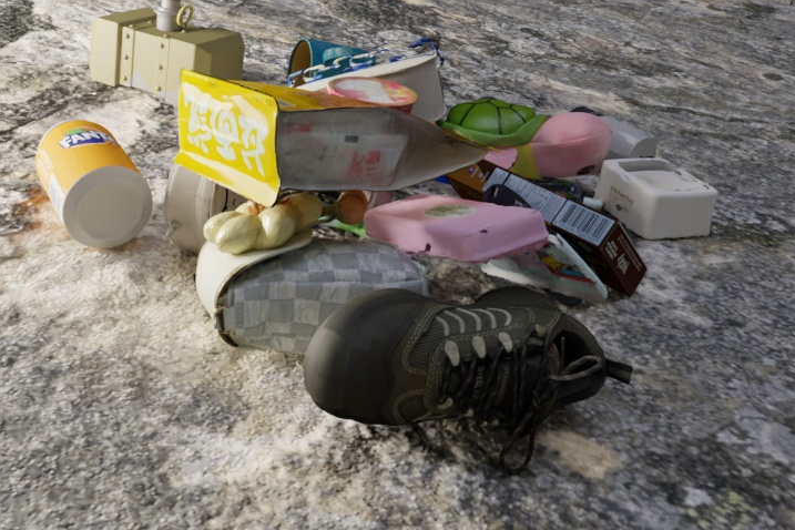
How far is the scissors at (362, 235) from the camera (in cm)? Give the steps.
Opposite edges: (326, 222), (428, 272)
Real span across the view ≈ 11.0 cm
Apparent span = √((428 − 326)² + (272 − 222)²) = 114 px
Focal length ≈ 1020 px
Distance = focal length × real span ÷ apparent span = 1020 × 11.0 ÷ 114 = 98.4 cm
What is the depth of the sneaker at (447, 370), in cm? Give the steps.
Opposite edges: (355, 297), (629, 382)
Real span across the view ≈ 19.1 cm
Apparent span = √((629 − 355)² + (382 − 297)²) = 287 px
Distance = focal length × real span ÷ apparent span = 1020 × 19.1 ÷ 287 = 67.9 cm
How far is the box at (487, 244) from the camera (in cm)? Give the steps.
Opposite edges: (366, 214), (607, 289)
Real span across the view ≈ 20.9 cm
Apparent span = √((607 − 366)² + (289 − 214)²) = 252 px
Distance = focal length × real span ÷ apparent span = 1020 × 20.9 ÷ 252 = 84.6 cm
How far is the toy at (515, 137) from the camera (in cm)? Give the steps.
Opposite edges: (440, 124), (610, 147)
Real span across the view ≈ 20.2 cm
Apparent span = √((610 − 440)² + (147 − 124)²) = 172 px
Distance = focal length × real span ÷ apparent span = 1020 × 20.2 ÷ 172 = 119.8 cm
